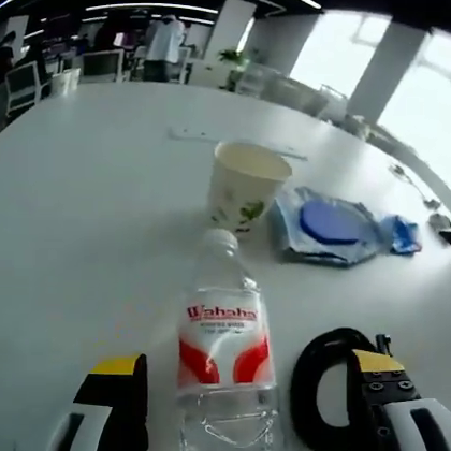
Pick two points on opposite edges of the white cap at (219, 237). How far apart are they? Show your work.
Physical span ≈ 2.5 cm
Endpoints: (204, 235), (236, 240)
Span in the image = √((236 - 204)² + (240 - 235)²) = 32 px
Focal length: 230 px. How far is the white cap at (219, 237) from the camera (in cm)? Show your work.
Distance from the camera = focal length · physical span / span in the image = 230 · 2.5 / 32 = 18.0 cm
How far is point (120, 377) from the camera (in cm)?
8.0
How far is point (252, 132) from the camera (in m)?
0.459
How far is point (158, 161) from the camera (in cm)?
27.8
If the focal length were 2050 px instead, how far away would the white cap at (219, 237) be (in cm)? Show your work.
Distance from the camera = focal length · physical span / span in the image = 2050 · 2.5 / 32 = 160.2 cm
